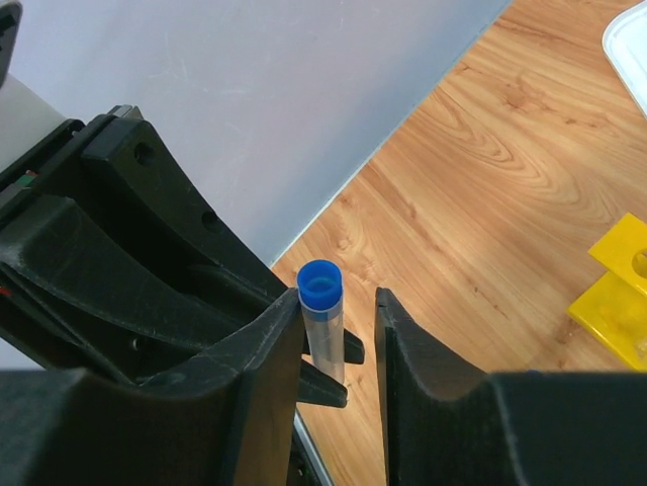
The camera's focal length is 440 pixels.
### Which is further into the scene, pixel (250, 426) or pixel (606, 278)?
I'd go with pixel (606, 278).

### Pixel (640, 421) to pixel (606, 278), how far?
The distance is about 381 millimetres.

### What's the depth of pixel (169, 61) in this frame?
I'd estimate 447 millimetres.

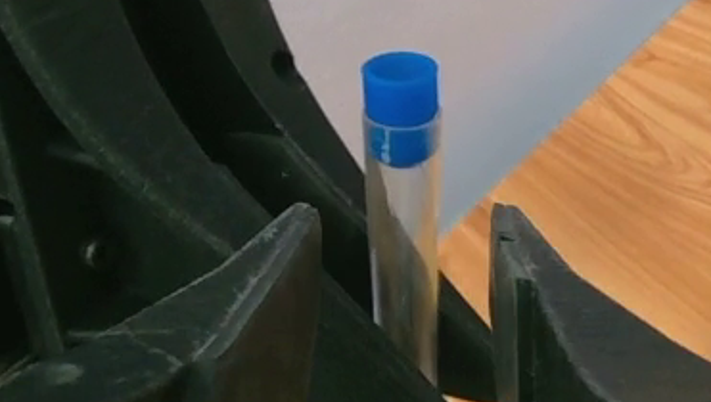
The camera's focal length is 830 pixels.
### Which is further into the scene, pixel (660, 205) or pixel (462, 314)?
I'd go with pixel (660, 205).

### Pixel (87, 190) to pixel (462, 314), how far?
The distance is about 77 millimetres.

### What's the depth of pixel (315, 37) in this frame?
I'd estimate 567 millimetres.

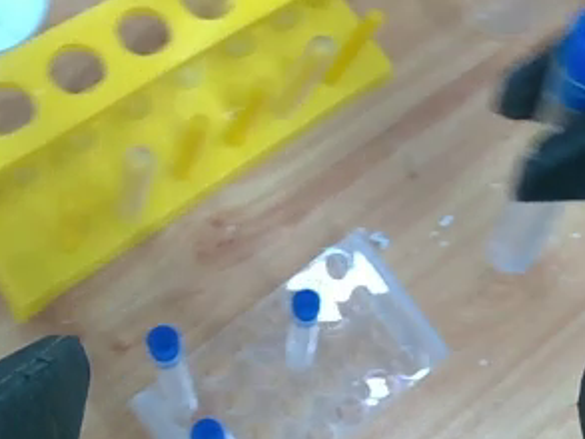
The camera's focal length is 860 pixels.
### Which is further into the scene, pixel (154, 352) or pixel (506, 32)?
I'd go with pixel (506, 32).

### Pixel (304, 270) to pixel (294, 130), how far?
The distance is about 72 millimetres.

### What's the depth of pixel (294, 130) in this frame?
I'd estimate 447 millimetres.

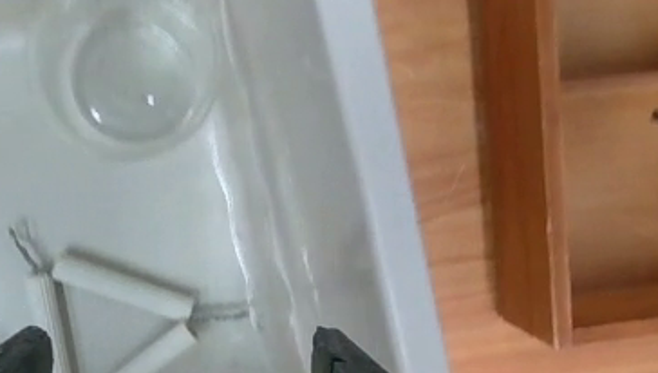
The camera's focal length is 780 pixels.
### Pixel (389, 218) to pixel (467, 274), how far?
The distance is about 164 millimetres.

### What's the depth of pixel (253, 116) in this frame?
I'd estimate 286 millimetres.

